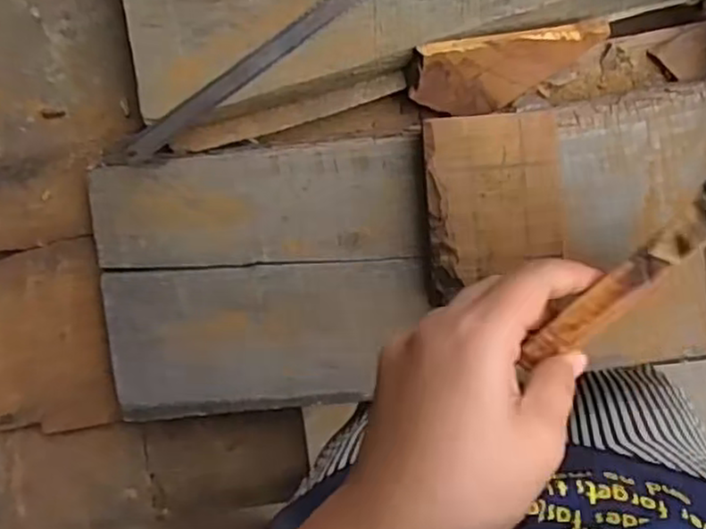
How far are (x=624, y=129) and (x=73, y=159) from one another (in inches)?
18.81

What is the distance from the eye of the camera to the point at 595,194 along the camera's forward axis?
569 millimetres

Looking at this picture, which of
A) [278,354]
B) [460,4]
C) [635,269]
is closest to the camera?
[635,269]

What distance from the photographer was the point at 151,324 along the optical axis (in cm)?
60.7

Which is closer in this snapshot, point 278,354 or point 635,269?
point 635,269

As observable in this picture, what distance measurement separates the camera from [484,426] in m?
0.254

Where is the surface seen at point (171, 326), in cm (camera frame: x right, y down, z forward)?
(-15.3, 5.2, 60.7)

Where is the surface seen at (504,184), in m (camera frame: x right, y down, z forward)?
(0.118, -0.062, 0.534)

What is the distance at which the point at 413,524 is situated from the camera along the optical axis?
24.7 centimetres

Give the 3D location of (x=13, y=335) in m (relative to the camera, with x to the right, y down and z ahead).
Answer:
(-0.299, 0.062, 0.641)

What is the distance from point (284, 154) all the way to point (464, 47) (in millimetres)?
172

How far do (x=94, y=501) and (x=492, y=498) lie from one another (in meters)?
0.534

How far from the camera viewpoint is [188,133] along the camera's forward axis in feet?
1.920

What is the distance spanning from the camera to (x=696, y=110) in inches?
21.64

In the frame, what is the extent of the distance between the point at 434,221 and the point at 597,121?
162 mm

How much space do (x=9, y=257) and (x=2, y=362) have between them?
0.093 metres

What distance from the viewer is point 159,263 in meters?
0.611

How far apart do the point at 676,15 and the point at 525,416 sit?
51.3cm

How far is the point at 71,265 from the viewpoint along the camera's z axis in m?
0.644

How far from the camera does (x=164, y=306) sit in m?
0.606

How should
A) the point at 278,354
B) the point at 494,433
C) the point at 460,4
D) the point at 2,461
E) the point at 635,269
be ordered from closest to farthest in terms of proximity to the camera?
the point at 494,433
the point at 635,269
the point at 460,4
the point at 278,354
the point at 2,461

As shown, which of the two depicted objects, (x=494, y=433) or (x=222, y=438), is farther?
(x=222, y=438)

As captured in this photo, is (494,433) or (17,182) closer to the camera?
(494,433)
